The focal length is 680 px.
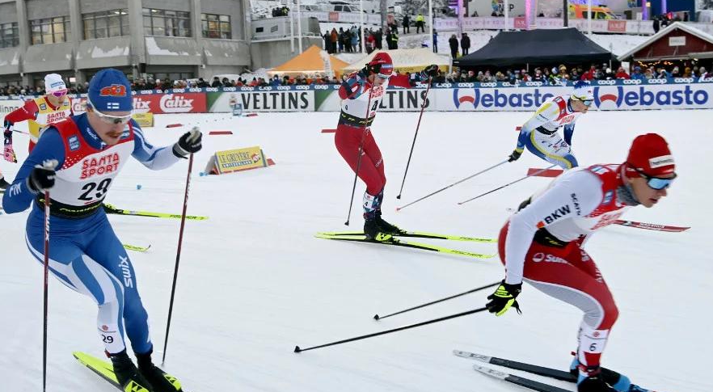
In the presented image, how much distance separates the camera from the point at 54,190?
3.92 m

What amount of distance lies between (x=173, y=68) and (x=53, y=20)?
973cm

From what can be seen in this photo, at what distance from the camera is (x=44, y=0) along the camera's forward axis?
160ft

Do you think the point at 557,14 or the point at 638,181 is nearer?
the point at 638,181

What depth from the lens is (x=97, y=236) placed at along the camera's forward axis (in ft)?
13.5

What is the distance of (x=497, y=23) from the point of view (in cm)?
4542

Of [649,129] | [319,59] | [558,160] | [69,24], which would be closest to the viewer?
[558,160]

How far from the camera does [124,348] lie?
4088 mm

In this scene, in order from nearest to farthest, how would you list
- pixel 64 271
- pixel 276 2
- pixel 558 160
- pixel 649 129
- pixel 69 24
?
pixel 64 271 < pixel 558 160 < pixel 649 129 < pixel 69 24 < pixel 276 2

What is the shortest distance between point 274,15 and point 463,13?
1425cm

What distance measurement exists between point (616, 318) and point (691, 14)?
5425cm

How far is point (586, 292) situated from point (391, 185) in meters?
7.79

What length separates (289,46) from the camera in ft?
161

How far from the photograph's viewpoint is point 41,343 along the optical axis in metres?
5.07

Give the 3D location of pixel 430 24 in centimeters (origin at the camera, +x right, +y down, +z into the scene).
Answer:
(405, -936, 3734)

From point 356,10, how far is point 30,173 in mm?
53051

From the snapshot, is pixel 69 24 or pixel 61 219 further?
pixel 69 24

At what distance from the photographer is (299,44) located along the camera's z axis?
4282cm

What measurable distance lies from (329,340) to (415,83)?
2300 cm

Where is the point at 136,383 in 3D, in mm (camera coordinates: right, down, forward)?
(-1342, 1143, 4086)

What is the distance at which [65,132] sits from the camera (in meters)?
3.80

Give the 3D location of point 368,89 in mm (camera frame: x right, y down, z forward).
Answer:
(141, -1272, 8127)

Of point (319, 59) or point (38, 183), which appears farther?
point (319, 59)
